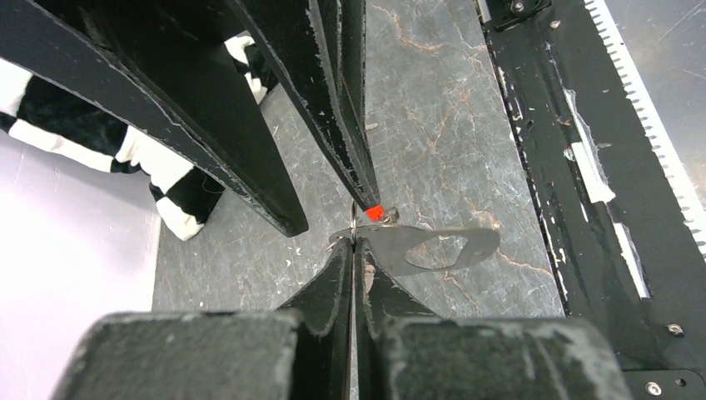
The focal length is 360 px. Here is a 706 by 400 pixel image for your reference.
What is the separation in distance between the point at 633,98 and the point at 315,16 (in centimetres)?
42.0

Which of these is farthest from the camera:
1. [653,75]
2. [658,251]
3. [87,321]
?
[87,321]

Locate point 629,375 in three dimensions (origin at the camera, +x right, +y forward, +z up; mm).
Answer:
(234, 307, -150)

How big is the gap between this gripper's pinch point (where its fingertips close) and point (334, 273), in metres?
0.045

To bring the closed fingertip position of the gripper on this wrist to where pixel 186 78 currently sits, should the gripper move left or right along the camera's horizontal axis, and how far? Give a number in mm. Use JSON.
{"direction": "left", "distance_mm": 46}

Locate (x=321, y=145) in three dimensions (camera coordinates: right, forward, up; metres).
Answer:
(-0.011, 0.104, 0.016)

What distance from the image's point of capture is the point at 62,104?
545 mm

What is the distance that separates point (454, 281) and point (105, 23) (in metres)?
0.398

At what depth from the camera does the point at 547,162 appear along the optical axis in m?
0.398

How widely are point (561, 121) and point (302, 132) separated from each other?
0.389 meters

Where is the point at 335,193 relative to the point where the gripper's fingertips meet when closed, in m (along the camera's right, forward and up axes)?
(-0.033, 0.392, 0.030)

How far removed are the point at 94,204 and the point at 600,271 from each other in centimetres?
82.7

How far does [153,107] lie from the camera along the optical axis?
0.292 ft

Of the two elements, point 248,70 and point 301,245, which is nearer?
point 301,245

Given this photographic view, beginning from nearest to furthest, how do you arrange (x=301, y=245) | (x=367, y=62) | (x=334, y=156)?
(x=334, y=156), (x=301, y=245), (x=367, y=62)

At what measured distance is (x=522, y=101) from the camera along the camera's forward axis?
432mm

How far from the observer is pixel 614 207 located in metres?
0.352

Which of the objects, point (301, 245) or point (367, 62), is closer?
point (301, 245)

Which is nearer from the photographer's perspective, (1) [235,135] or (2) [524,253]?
(1) [235,135]

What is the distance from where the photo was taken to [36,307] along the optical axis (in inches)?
22.70

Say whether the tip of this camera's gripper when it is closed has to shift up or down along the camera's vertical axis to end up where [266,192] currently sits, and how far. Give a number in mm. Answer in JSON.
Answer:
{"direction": "up", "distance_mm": 21}

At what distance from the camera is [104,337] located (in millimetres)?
32

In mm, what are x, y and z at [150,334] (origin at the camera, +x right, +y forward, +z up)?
(-19, 32, -12)

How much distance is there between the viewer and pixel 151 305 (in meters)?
0.704

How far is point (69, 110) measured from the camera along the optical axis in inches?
21.72

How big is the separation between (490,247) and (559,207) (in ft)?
0.269

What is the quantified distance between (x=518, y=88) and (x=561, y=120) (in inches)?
2.68
